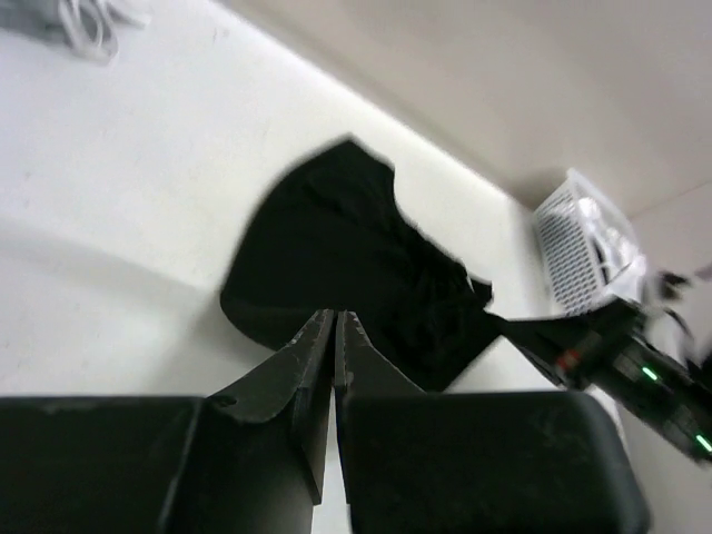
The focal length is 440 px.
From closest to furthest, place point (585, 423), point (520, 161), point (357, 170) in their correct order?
point (585, 423) → point (357, 170) → point (520, 161)

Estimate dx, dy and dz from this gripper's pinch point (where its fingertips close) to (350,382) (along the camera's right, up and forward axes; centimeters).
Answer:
(0.5, -0.5, -6.5)

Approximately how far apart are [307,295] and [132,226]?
17.0 cm

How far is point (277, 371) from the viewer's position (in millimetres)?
92

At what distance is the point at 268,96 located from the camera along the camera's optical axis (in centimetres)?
52.6

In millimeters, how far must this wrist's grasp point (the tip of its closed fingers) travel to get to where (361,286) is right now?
336

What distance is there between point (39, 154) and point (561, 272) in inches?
29.32

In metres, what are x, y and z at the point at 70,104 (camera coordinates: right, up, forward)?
(-0.239, 0.146, 0.370)

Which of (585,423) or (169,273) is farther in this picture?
(169,273)

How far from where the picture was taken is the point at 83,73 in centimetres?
38.8

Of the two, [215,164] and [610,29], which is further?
[610,29]

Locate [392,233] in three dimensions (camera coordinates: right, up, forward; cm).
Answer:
(5.6, 5.1, 54.9)

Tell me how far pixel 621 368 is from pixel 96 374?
1.397 feet

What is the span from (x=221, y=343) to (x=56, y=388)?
121mm

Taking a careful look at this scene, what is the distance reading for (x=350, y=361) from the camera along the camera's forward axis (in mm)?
97

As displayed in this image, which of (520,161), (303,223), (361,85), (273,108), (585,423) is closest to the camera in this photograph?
(585,423)

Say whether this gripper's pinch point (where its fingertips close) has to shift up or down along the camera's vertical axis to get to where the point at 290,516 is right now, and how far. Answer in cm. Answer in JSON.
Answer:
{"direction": "down", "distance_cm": 2.5}

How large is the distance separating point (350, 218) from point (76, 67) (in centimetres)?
30.6

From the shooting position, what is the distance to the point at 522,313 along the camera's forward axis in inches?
27.09

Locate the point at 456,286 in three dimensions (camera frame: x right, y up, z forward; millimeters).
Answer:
(144, -17, 572)

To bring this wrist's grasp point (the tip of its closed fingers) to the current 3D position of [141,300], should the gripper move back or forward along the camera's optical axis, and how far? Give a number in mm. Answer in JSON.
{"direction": "forward", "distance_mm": 192}

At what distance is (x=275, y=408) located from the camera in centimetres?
6.7

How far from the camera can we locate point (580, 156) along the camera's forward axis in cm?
77.9

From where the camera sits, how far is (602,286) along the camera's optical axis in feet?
2.185

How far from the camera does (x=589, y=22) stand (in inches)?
22.47

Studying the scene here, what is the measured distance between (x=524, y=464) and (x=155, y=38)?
543mm

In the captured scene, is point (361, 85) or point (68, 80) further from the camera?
point (361, 85)
